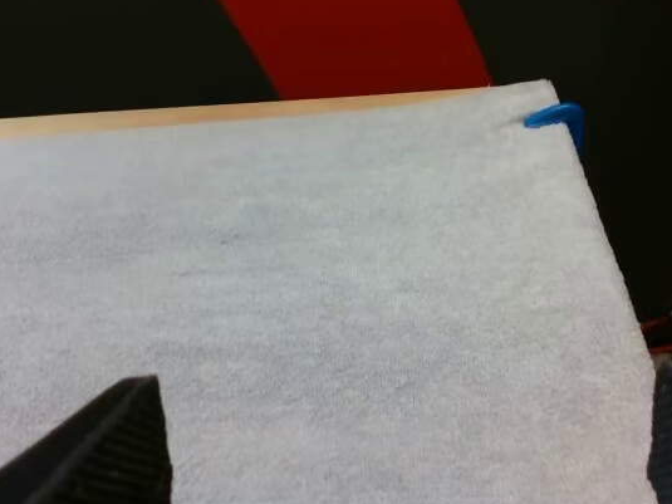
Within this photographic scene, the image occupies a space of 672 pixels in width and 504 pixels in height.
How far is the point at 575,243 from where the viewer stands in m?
0.553

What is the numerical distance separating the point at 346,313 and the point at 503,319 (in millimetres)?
106

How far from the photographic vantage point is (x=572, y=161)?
63.0 cm

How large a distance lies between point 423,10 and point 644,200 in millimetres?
398

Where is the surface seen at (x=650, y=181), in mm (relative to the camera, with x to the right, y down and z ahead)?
(409, -92, 987)

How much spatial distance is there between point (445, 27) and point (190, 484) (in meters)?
0.622

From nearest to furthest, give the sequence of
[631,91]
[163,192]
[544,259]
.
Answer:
[544,259]
[163,192]
[631,91]

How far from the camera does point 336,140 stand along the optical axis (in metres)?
0.696

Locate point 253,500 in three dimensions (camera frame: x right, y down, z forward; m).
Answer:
(-0.045, 0.137, 0.424)

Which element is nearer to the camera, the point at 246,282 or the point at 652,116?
the point at 246,282

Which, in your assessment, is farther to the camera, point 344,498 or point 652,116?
point 652,116

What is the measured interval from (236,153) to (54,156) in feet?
0.568

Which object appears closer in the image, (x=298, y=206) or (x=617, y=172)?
(x=298, y=206)

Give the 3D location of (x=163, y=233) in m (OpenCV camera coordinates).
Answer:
(-0.137, -0.015, 0.620)

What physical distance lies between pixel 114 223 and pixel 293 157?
0.529ft

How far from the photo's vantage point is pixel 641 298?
1.129 m

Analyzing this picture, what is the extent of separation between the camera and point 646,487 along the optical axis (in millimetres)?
399

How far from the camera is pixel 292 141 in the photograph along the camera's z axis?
702 mm

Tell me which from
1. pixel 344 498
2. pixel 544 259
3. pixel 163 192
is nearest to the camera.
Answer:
pixel 344 498

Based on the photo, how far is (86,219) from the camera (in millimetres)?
645

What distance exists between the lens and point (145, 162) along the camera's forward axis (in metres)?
0.701

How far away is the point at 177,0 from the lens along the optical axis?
34.31 inches

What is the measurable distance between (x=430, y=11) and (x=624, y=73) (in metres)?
0.242
